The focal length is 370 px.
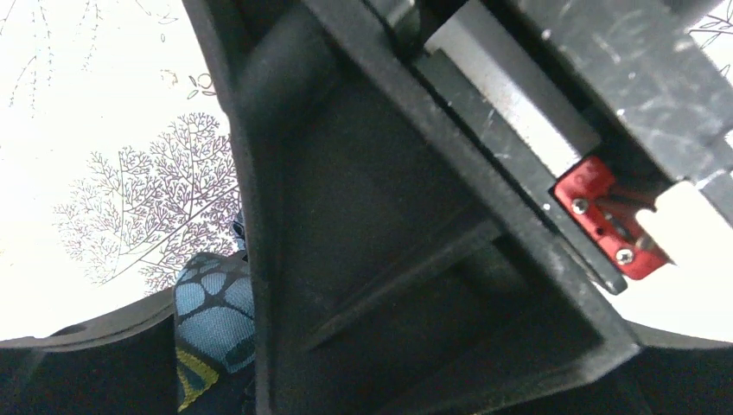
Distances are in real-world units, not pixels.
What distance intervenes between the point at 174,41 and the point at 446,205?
0.130m

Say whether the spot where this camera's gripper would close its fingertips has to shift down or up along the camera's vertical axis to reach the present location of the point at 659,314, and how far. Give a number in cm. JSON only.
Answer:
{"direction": "down", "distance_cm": 2.6}

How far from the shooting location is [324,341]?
0.072 metres

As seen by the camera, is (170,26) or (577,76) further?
(170,26)

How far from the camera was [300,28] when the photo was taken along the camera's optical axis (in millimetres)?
51

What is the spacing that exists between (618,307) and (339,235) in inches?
5.90

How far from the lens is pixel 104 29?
136 mm

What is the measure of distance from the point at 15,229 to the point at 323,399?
0.527ft

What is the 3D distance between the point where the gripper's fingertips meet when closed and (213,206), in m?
0.064

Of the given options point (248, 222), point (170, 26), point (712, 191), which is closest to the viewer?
point (712, 191)

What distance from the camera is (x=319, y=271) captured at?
69 mm

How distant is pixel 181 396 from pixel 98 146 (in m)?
0.109

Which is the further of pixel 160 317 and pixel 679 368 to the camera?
pixel 160 317

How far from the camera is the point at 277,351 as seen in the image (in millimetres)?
75

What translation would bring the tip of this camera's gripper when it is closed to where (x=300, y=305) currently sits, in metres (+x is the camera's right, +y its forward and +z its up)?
(-0.011, -0.077, 0.001)

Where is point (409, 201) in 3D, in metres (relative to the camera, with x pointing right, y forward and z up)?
(0.007, 0.063, 0.002)

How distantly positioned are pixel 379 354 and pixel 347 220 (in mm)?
27

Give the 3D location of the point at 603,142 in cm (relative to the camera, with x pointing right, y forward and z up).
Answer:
(3.3, 5.2, 1.0)

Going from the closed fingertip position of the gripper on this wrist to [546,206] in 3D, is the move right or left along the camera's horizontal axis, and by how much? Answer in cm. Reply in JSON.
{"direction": "right", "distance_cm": 2.8}

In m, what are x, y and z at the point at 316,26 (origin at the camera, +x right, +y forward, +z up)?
(-0.007, 0.051, 0.026)

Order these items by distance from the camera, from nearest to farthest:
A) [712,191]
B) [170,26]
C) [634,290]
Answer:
1. [712,191]
2. [170,26]
3. [634,290]

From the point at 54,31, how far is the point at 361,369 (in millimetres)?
164

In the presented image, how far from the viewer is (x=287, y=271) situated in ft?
0.233

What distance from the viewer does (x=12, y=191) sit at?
0.491 feet

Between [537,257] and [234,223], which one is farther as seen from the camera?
[234,223]

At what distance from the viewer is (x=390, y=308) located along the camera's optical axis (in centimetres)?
6.8

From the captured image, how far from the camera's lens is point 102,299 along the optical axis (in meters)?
0.159
